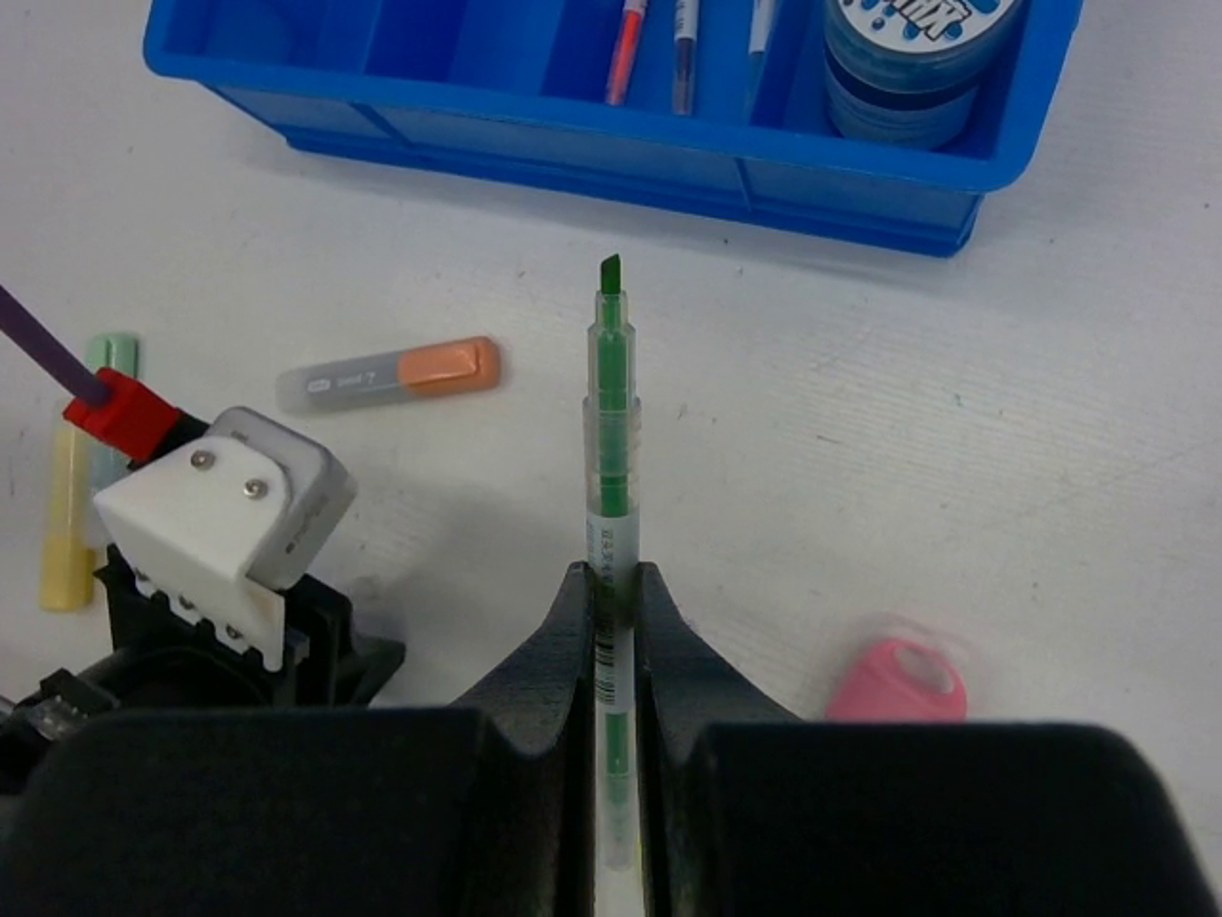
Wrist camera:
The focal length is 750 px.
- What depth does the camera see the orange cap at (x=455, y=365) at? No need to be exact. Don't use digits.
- Thirty-four centimetres
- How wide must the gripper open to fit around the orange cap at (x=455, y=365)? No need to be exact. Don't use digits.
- Two centimetres
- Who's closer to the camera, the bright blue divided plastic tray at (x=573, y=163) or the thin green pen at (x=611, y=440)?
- The thin green pen
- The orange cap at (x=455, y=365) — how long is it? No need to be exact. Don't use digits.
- Five centimetres
